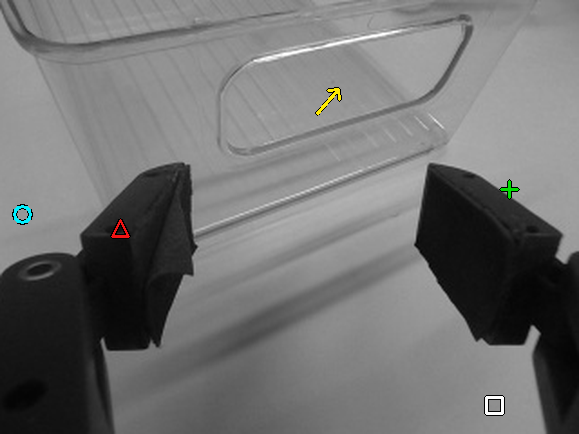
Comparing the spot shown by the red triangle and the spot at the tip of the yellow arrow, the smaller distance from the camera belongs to the spot shown by the red triangle.
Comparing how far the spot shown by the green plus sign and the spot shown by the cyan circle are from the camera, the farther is the spot shown by the green plus sign.
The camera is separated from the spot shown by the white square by 12 centimeters.
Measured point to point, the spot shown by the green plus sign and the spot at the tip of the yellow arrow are 9 centimeters apart.
